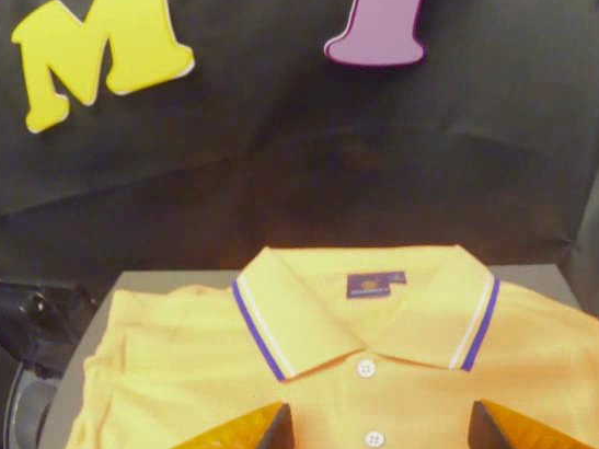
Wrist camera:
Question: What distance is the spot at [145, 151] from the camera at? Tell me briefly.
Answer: 0.548 metres, roughly.

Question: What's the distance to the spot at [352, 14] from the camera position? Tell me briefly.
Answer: Somewhere near 0.426 metres.

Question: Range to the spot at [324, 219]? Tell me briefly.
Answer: Somewhere near 0.615 metres.

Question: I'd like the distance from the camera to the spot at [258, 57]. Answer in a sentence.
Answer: The spot at [258, 57] sits about 0.466 metres away.

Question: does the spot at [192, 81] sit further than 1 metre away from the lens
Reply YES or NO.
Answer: NO

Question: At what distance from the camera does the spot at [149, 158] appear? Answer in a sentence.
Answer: That's 0.555 metres.

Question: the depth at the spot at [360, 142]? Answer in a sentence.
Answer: It's 0.541 metres away.

